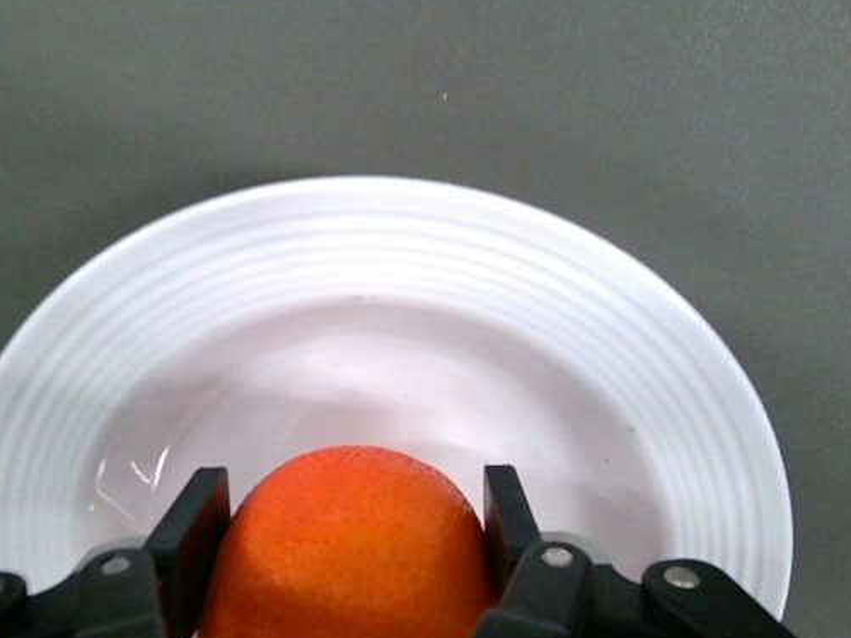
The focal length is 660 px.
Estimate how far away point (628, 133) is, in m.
0.17
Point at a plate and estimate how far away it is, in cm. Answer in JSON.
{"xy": [452, 326], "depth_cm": 17.7}
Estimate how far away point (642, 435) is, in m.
0.17
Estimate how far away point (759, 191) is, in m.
0.17
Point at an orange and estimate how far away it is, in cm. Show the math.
Pixel: (353, 567)
Edges: (217, 561), (485, 561)
Span in the image = 485 − 217 = 268 px
Real span ≈ 5.5 cm
Depth = focal length × real span / span in the image = 660 × 5.5 / 268 = 13.5 cm
